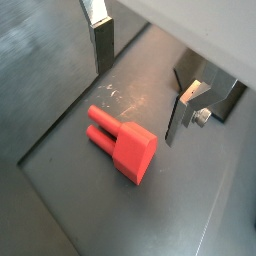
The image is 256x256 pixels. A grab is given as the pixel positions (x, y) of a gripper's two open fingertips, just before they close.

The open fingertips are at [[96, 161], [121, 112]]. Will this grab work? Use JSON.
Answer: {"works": false, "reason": "misses"}

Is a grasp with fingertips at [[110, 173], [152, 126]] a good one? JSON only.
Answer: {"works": true}

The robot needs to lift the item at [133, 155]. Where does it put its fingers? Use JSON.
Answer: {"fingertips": [[115, 135], [155, 165]]}

